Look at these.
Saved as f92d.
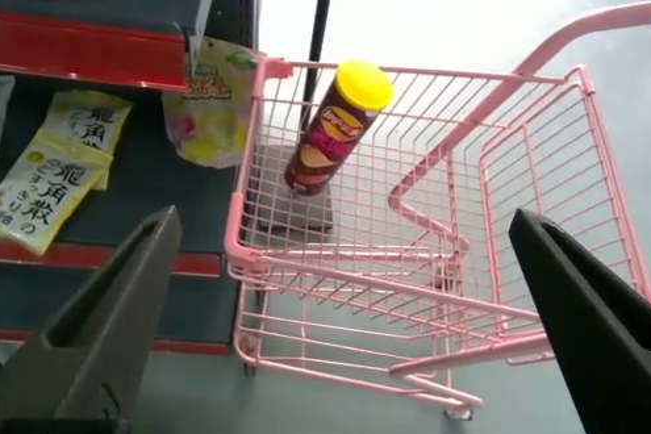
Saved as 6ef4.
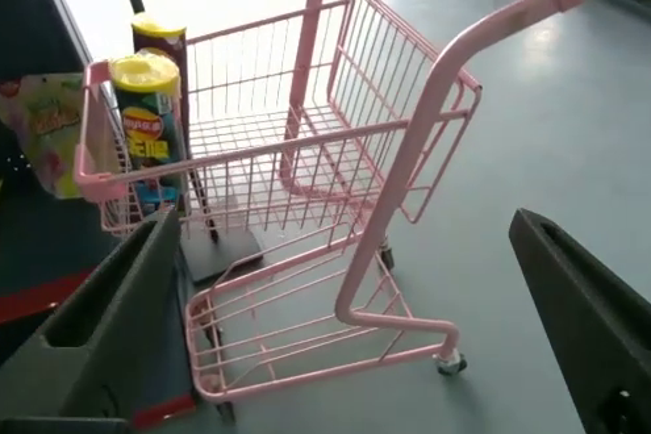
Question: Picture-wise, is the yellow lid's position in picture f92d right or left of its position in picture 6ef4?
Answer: right

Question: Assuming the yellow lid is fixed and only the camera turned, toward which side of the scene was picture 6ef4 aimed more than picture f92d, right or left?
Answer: right

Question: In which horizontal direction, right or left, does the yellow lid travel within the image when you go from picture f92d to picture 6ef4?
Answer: left

